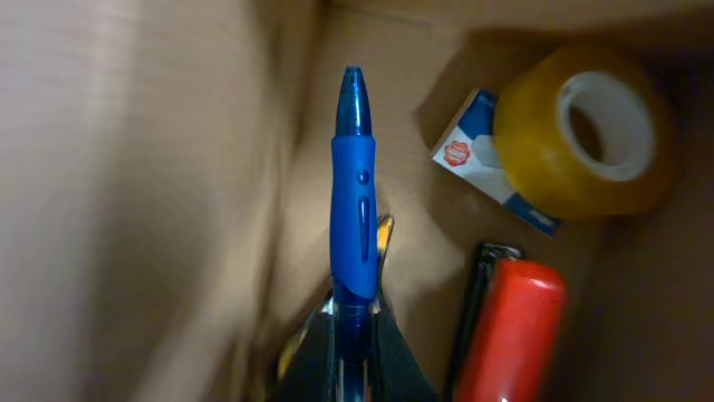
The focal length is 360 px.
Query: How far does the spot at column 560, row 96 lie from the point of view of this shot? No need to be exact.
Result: 110 millimetres
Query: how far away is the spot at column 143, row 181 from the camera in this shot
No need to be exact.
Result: 70 millimetres
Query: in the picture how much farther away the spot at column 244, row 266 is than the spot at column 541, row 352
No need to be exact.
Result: 20 millimetres
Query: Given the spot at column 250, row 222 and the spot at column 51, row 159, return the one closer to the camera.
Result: the spot at column 51, row 159
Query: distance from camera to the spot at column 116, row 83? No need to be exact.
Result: 61 millimetres
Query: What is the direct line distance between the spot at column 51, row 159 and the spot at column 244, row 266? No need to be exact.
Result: 81 millimetres
